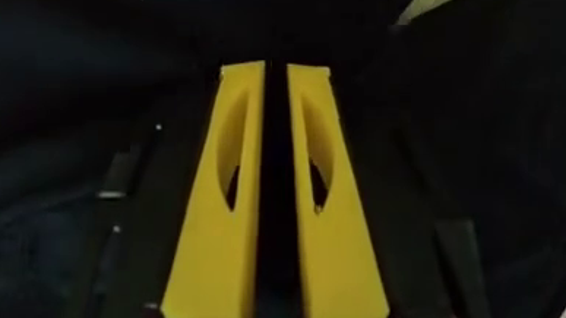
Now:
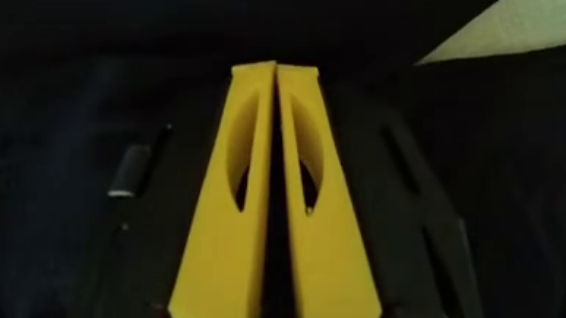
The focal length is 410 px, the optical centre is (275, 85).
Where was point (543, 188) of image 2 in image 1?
[554, 97]
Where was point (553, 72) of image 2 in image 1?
out of view
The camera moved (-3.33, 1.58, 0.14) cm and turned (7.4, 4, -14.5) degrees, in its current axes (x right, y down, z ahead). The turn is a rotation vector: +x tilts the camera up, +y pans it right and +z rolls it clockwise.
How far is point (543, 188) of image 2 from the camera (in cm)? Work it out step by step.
Same point in image 1: (554, 97)
Lens distortion: too large to triangulate
Depth ≈ 29.7 cm
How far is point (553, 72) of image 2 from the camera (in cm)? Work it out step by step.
Same point in image 1: out of view, so can't triangulate
Depth ≈ 33.7 cm
